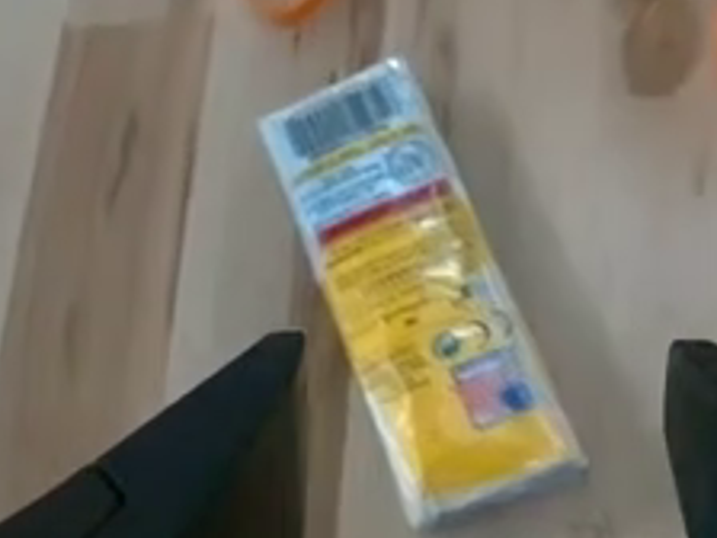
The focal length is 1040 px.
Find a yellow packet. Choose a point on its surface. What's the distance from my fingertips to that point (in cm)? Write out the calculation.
Where the fingertips would meet: at (486, 403), depth ≈ 11.0 cm
Yellow packet: at (452, 373), depth ≈ 20.8 cm
Ahead = object depth - fingertip depth = 20.8 - 11.0 = 9.8 cm
Right of the fingertips ≈ 0.2 cm
Down from the fingertips ≈ 1.1 cm
Distance = √(ahead² + right² + down²) = √(9.8² + 0.2² + 1.1²) = 9.9 cm
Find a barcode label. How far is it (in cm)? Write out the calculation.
Pixel: (360, 110)
Opposite edges: (288, 144), (395, 93)
Apparent size = √((395 - 288)² + (144 - 93)²) = 119 px
Physical size ≈ 2.6 cm
Depth = focal length × physical size / apparent size = 1040 × 2.6 / 119 = 22.7 cm
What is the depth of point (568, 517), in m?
0.207
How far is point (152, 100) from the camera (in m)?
0.260
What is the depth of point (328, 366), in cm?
22.8
